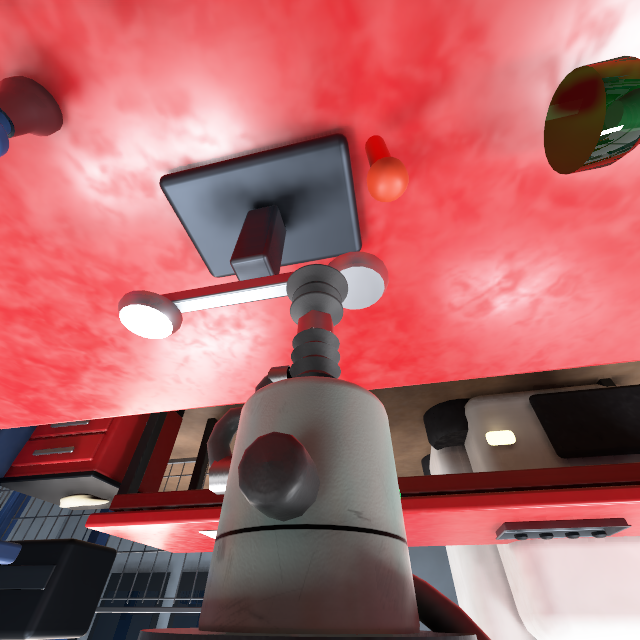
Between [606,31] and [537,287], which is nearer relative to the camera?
[606,31]

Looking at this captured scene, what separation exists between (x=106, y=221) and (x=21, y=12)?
15.9cm

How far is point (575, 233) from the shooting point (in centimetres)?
33.6

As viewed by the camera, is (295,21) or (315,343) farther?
(295,21)

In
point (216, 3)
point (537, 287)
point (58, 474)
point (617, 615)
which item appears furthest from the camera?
point (58, 474)

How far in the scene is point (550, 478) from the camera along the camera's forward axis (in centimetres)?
122.2

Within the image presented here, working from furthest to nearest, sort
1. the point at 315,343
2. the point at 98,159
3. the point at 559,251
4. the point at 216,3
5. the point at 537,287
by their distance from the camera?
the point at 537,287
the point at 559,251
the point at 98,159
the point at 216,3
the point at 315,343

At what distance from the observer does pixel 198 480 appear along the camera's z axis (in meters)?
2.148

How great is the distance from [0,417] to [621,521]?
2.039 m

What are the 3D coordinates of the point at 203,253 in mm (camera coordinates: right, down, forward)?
(-127, -73, 336)

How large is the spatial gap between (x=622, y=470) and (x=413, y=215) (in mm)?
1542

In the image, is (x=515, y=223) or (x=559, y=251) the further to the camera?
(x=559, y=251)

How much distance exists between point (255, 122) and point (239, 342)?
0.299m

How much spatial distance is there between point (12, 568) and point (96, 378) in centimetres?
241.3

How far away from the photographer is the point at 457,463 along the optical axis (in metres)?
2.221

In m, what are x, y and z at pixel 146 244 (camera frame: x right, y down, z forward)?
(-0.197, -0.086, 0.350)

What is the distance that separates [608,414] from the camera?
180.5cm

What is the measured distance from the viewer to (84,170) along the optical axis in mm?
292

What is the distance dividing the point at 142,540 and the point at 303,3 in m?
2.235

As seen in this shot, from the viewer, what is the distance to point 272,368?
0.321 feet

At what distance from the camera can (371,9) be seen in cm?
21.4

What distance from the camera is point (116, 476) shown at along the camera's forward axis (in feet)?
5.610

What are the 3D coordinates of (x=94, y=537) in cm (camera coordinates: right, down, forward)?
(-190.3, 183.5, 260.1)
